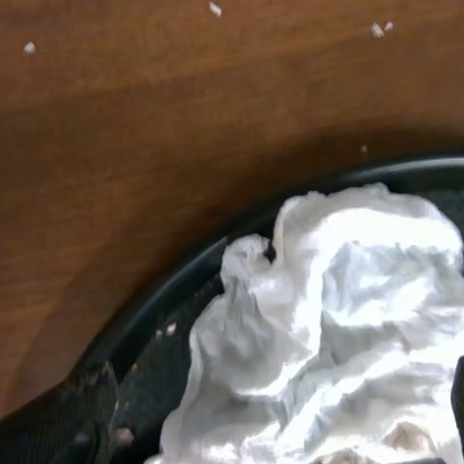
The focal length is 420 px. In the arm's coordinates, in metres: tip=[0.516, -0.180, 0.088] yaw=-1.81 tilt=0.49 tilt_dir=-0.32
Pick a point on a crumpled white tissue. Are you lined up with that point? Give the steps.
Crumpled white tissue: at (346, 309)
Going straight down, the gripper lands at: (279, 336)
Gap right in the image ≈ 0.024 m
Gap up in the image ≈ 0.009 m
Image right, in the arm's axes = (cos(yaw), sin(yaw)) = (cos(-1.81), sin(-1.81)) = (-0.237, -0.972)
Image up, in the arm's axes = (-sin(yaw), cos(yaw)) = (0.972, -0.237)
Move = gap right × image right + gap up × image up = 0.024 × (-0.237, -0.972) + 0.009 × (0.972, -0.237) = (0.003, -0.025) m
New position = tip + move = (0.516, -0.180) + (0.003, -0.025) = (0.519, -0.205) m
Length of the move = √(0.003² + (-0.025)²) = 0.025 m
Lined up (within 0.02 m)? 0.025 ≥ 0.02, so no
